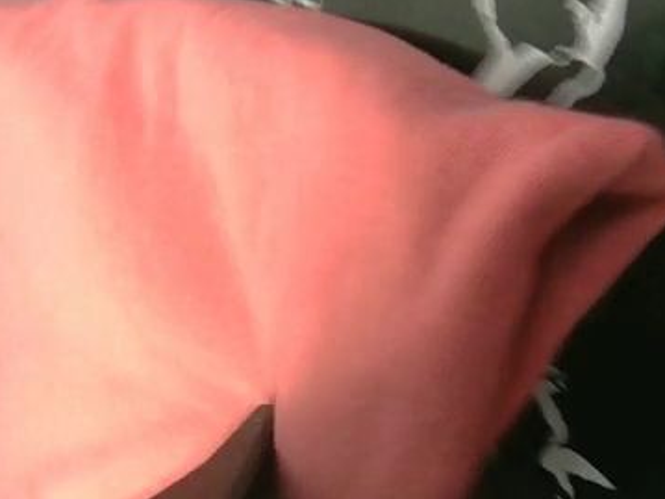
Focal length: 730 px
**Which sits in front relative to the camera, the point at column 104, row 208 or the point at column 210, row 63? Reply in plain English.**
The point at column 210, row 63 is in front.

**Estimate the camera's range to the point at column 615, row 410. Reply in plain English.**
It's about 12cm away.

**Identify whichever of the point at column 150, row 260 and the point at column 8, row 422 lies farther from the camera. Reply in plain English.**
The point at column 8, row 422 is further.

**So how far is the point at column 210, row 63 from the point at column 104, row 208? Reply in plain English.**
Around 5cm.

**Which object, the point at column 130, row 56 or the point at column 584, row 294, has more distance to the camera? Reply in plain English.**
The point at column 130, row 56, it's more distant.

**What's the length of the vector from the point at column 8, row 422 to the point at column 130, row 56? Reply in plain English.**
Somewhere around 12cm.

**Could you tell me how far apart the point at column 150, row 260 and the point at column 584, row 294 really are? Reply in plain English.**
My estimate is 10cm.

